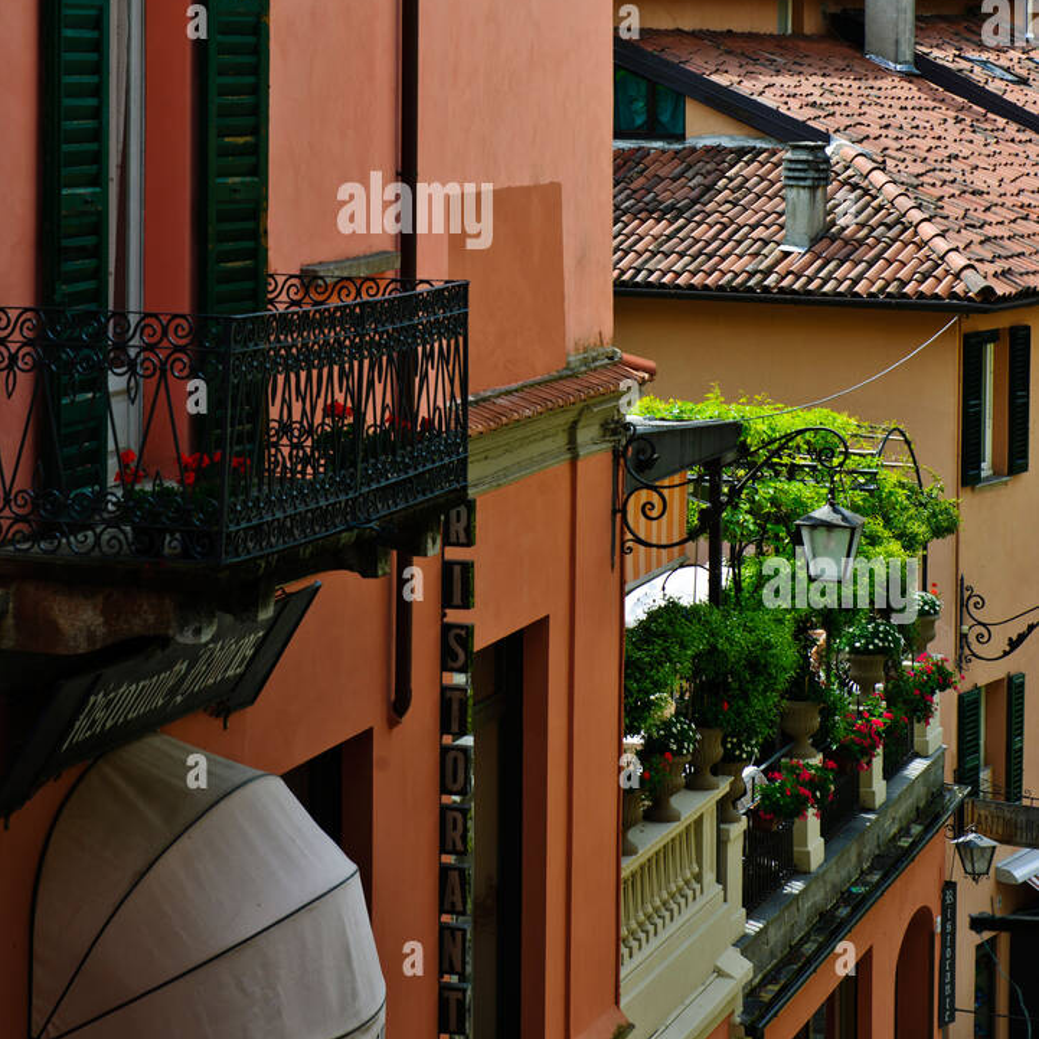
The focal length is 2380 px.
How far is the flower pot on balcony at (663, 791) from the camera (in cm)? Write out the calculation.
Endpoints: (666, 751), (659, 822)
True size ≈ 43.4 cm
Size in the image = √((666 - 659)² + (822 - 751)²) = 71 px
Distance = focal length × true size / size in the image = 2380 × 43.4 / 71 = 1454.8 cm
